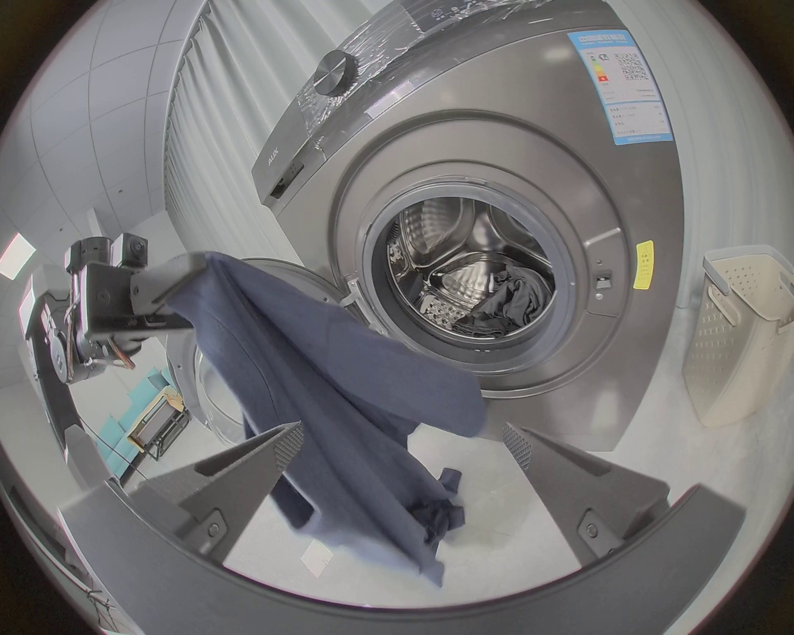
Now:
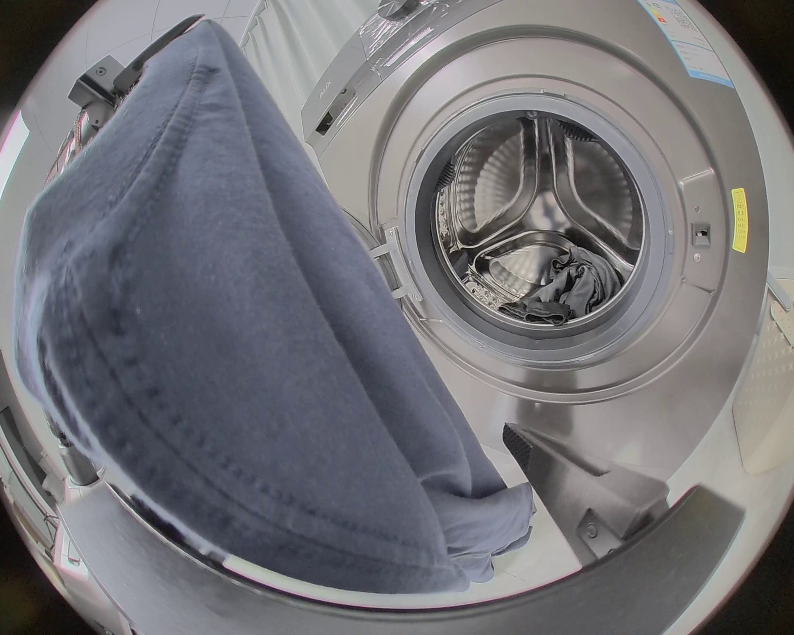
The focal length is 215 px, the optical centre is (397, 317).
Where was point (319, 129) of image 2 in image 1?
[273, 194]
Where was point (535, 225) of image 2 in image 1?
[477, 242]
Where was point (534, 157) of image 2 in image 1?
hidden
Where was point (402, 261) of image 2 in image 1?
[366, 305]
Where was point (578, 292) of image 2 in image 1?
[516, 304]
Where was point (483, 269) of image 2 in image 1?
[437, 284]
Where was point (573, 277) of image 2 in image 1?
[512, 290]
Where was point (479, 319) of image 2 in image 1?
[436, 341]
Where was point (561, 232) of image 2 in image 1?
[499, 250]
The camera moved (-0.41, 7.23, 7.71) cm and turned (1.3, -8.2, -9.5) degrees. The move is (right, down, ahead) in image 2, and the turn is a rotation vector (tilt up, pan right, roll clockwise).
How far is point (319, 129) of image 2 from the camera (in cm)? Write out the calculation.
Match in image 1: (273, 194)
Lens distortion: too large to triangulate
Depth by eye ≈ 28.5 cm
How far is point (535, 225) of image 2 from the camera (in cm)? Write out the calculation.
Match in image 1: (477, 242)
Lens distortion: too large to triangulate
Depth by eye ≈ 40.5 cm
